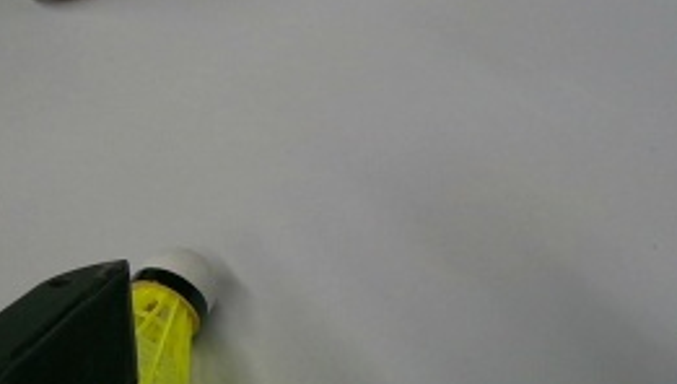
Q: Work out how far pixel (595, 151) is from the camera's viewpoint.
A: Somewhere near 21.0 cm.
Q: I want the one farther from the camera, pixel (211, 159) or pixel (372, 315).
A: Pixel (211, 159) is deeper.
Q: distance from camera to pixel (268, 154)?
A: 23.5 cm from the camera.
Q: which of pixel (201, 81) and pixel (175, 297) does the camera see from farther away
A: That would be pixel (201, 81).
Q: What distance separates pixel (623, 19) from the camera?
A: It's roughly 25.9 cm from the lens.
Q: What is the distance between pixel (595, 151) and pixel (175, 297), measured point to point?
A: I'd say 15.8 cm.
